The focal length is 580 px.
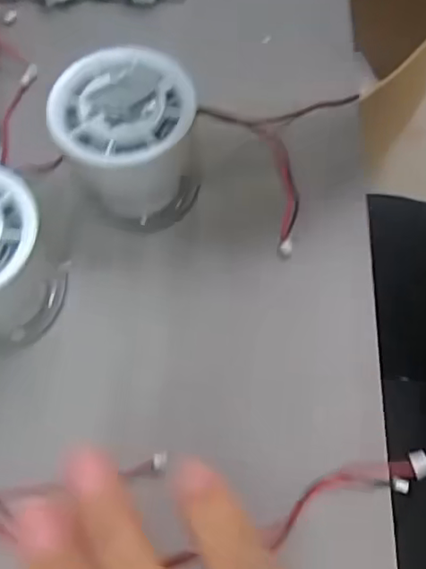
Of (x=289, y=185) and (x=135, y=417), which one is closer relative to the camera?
(x=135, y=417)

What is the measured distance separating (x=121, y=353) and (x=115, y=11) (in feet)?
0.664

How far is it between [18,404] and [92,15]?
0.738 ft

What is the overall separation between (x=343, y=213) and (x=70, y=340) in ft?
0.439

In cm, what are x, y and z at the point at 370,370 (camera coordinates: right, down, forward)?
(6.5, 3.5, 23.7)

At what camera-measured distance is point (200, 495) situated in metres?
0.153

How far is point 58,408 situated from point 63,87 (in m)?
0.129

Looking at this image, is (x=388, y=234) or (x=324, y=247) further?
(x=388, y=234)

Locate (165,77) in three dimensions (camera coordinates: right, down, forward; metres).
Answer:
(-0.020, -0.083, 0.241)

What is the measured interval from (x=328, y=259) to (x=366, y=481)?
9.5cm

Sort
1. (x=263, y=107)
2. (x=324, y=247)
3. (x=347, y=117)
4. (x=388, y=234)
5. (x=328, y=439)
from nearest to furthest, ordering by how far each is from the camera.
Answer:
(x=328, y=439) → (x=324, y=247) → (x=347, y=117) → (x=263, y=107) → (x=388, y=234)

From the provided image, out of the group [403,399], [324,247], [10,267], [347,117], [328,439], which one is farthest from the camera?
[403,399]

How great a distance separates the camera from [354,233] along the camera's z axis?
0.261 m

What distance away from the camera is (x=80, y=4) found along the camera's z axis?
33.3cm

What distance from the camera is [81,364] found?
0.246 m

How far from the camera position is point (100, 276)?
0.260m

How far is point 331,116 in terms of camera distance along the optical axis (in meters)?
0.288

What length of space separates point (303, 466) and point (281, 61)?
27.1cm

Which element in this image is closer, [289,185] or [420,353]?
[289,185]

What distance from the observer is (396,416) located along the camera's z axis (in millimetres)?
450

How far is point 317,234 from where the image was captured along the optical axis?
26.4 cm

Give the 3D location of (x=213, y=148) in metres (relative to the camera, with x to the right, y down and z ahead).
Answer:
(0.000, -0.063, 0.277)

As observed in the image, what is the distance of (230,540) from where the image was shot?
144mm
